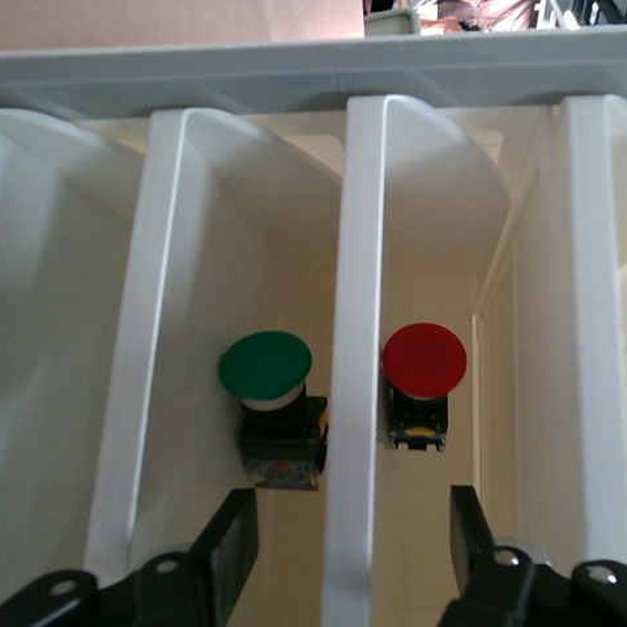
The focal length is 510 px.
Q: Which of the image's two halves, right or left, should you print if you want the part of the drawer at x=429, y=222 in the print?
A: right
Q: If the robot kept only the left half of the image, would the part of the drawer at x=429, y=222 still be visible?
A: no
